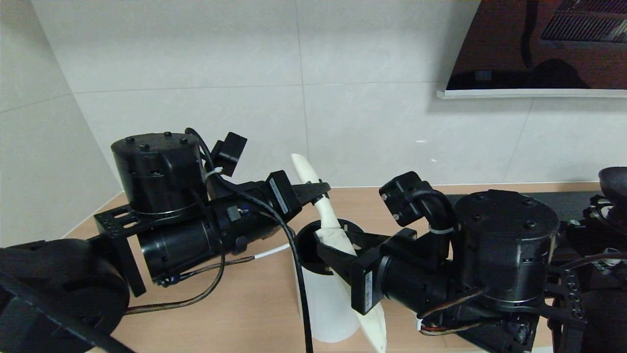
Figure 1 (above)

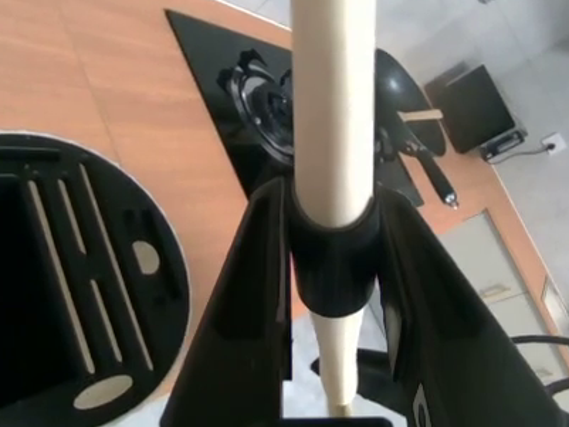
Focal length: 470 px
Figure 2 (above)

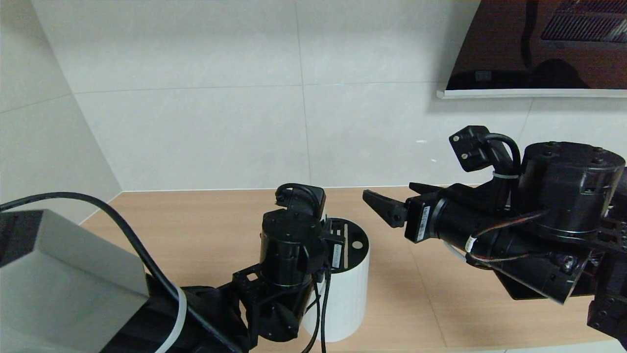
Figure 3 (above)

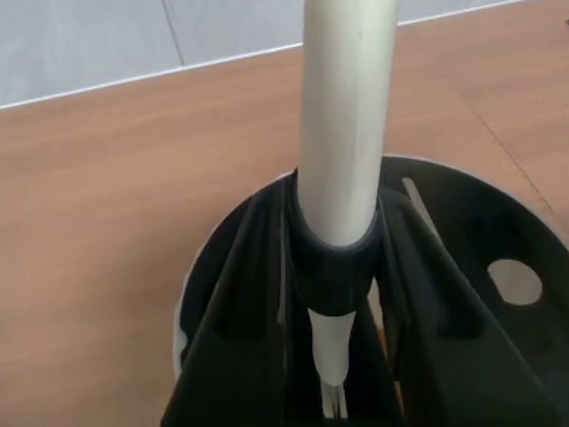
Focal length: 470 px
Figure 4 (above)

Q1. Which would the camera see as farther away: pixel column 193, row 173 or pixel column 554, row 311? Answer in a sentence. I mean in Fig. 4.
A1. Of the two, pixel column 193, row 173 and pixel column 554, row 311, the farther is pixel column 193, row 173.

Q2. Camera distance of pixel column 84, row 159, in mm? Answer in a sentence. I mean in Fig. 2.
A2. The scene depth at pixel column 84, row 159 is 236 mm.

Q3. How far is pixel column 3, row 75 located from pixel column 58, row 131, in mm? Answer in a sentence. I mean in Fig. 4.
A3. Pixel column 3, row 75 and pixel column 58, row 131 sit about 122 mm from each other.

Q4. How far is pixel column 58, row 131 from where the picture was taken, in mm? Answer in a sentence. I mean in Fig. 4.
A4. Pixel column 58, row 131 is at a depth of 559 mm.

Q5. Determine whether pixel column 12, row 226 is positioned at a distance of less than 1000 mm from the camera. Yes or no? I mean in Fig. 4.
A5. Yes.

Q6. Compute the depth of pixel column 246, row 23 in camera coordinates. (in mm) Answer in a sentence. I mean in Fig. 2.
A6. Pixel column 246, row 23 lies at roughly 943 mm from the camera.

